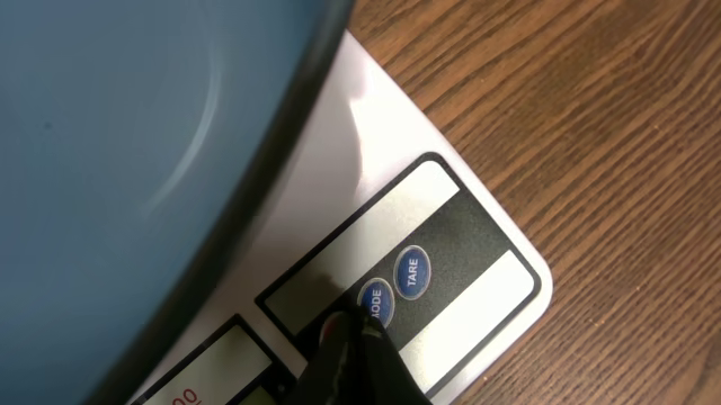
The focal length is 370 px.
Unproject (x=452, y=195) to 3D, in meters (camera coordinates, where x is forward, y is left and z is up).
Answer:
(0.109, -0.027, 0.002)

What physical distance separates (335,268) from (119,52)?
3.27 inches

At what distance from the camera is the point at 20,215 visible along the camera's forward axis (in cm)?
9.4

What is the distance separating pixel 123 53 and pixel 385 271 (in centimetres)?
9.4

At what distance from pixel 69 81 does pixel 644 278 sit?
19.0 centimetres

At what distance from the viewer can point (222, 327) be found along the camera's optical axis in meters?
0.101

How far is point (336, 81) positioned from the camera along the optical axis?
109mm

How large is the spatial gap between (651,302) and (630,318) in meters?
0.010

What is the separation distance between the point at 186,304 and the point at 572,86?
0.149 meters

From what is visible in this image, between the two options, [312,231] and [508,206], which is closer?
[312,231]

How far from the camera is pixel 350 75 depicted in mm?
110

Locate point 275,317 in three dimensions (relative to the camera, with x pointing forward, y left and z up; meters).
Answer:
(0.103, 0.024, -0.032)

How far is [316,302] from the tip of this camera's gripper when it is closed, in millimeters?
16

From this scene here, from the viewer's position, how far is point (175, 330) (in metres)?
0.099

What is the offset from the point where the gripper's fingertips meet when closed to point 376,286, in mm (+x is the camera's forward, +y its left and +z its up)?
(11, -5, 10)

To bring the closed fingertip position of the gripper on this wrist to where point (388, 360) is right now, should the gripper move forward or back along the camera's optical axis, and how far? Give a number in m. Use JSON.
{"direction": "back", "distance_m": 0.027}

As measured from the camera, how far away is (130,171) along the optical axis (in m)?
0.096

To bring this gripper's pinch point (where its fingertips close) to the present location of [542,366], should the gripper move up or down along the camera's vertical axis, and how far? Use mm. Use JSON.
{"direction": "down", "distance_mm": 22}

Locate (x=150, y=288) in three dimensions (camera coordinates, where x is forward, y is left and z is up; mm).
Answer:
(96, 56, -22)

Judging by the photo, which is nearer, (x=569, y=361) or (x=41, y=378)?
(x=41, y=378)

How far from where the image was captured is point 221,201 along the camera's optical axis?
9.8cm

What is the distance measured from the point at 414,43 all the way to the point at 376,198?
66 millimetres

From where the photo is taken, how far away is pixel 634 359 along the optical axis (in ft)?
0.407

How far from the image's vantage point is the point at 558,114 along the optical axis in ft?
0.439

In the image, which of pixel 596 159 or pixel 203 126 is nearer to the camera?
pixel 203 126
